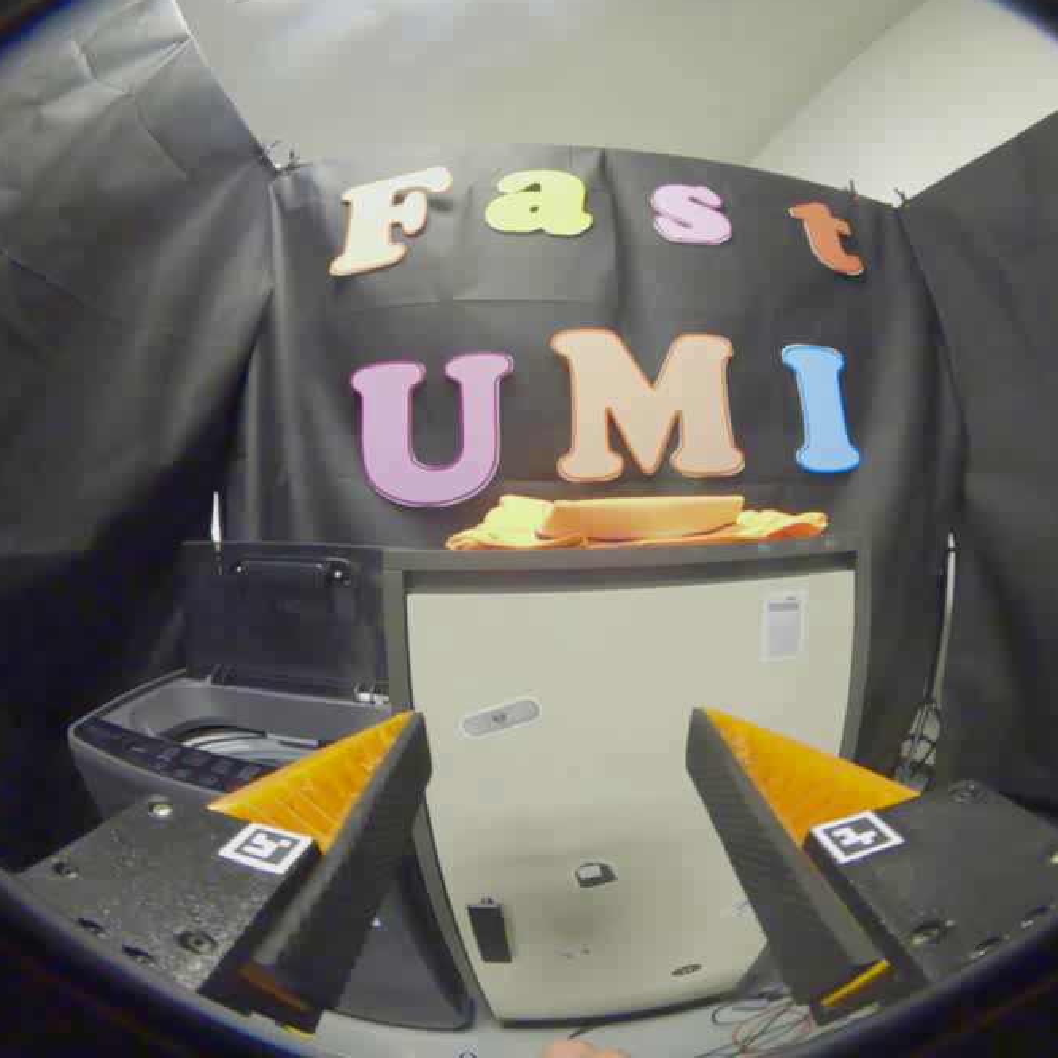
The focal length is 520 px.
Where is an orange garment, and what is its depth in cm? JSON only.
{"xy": [628, 523], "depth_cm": 37.2}
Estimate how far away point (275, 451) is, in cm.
86.2
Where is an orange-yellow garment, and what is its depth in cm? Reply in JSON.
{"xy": [509, 531], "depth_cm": 39.5}
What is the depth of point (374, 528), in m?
0.888
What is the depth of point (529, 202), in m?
0.908
